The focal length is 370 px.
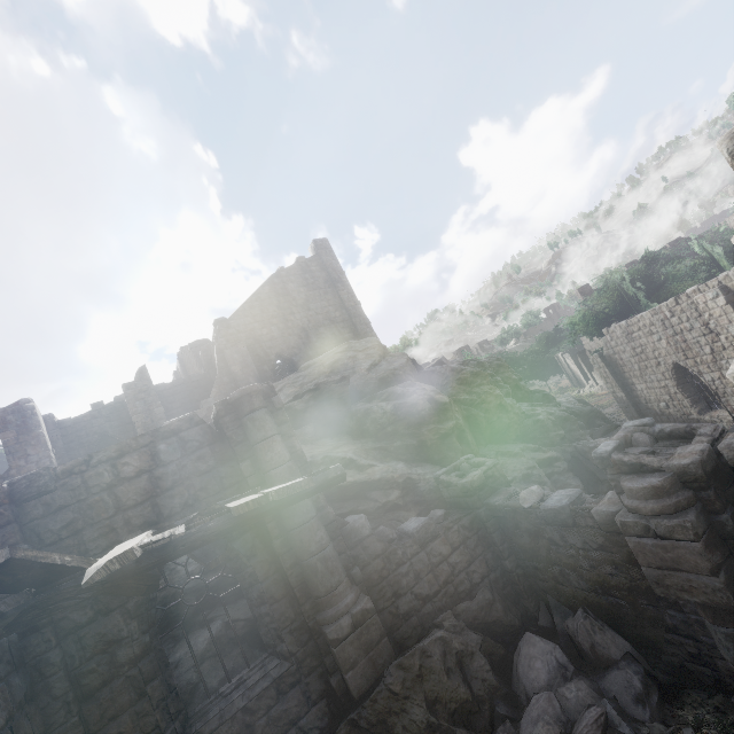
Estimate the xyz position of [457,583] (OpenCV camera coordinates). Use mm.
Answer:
(2123, 5099, 8656)

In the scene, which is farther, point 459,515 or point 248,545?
point 459,515

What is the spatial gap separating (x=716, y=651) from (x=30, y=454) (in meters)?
22.1

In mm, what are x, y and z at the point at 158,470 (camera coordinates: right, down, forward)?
(-3999, 1994, 7051)

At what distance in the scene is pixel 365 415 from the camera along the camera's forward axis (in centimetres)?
1531

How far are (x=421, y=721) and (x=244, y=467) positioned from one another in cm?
531

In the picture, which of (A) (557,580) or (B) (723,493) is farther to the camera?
(A) (557,580)

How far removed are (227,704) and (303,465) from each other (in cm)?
415

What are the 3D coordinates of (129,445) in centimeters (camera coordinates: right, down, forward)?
(-454, 150, 700)

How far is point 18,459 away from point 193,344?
621 inches

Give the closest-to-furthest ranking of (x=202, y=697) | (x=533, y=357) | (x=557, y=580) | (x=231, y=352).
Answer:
1. (x=202, y=697)
2. (x=557, y=580)
3. (x=231, y=352)
4. (x=533, y=357)

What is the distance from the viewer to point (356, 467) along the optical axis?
12.1 m

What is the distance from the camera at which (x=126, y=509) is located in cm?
666

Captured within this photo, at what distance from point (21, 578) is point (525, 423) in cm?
1997

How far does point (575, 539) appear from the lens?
294 inches

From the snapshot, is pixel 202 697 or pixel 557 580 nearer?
pixel 202 697

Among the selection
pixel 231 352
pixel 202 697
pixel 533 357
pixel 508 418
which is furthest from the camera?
pixel 533 357

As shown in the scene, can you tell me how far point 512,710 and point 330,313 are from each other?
22817 mm

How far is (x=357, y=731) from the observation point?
6.52 meters

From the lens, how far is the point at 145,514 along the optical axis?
6.74m

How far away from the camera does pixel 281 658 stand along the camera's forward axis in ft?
22.5

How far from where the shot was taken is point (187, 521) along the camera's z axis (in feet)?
14.4

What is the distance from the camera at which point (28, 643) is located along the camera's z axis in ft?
17.8
